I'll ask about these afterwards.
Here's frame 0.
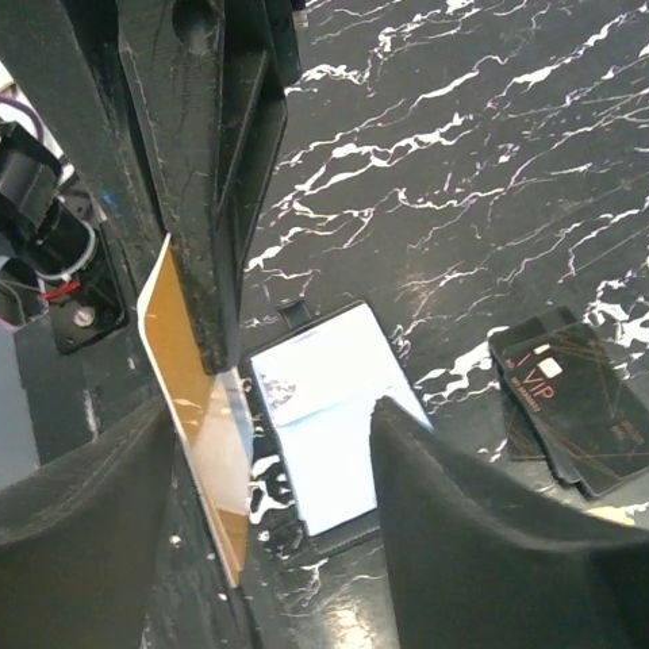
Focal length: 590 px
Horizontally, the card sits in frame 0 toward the right.
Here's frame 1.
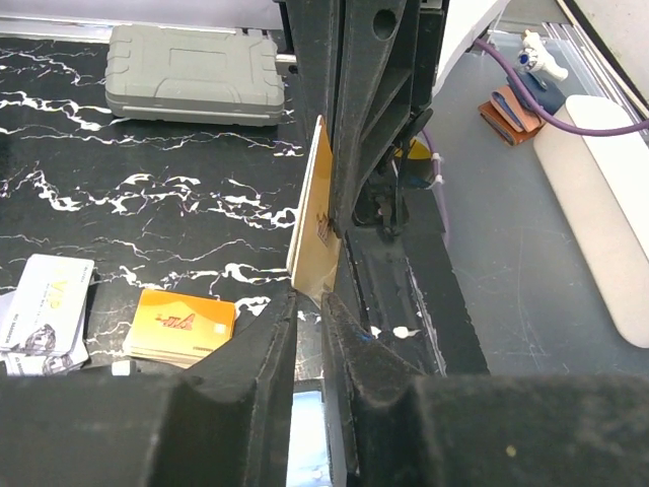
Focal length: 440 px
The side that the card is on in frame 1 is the left.
